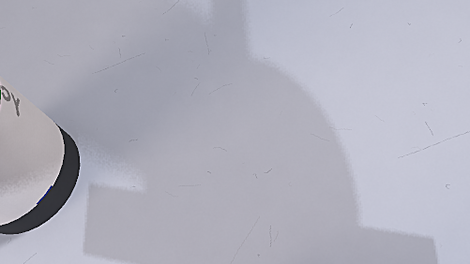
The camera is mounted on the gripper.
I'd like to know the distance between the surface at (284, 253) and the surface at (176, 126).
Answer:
Looks like 8.1 centimeters.
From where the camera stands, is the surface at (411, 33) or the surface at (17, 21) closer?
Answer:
The surface at (411, 33).
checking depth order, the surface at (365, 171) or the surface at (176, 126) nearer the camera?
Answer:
The surface at (365, 171) is closest.
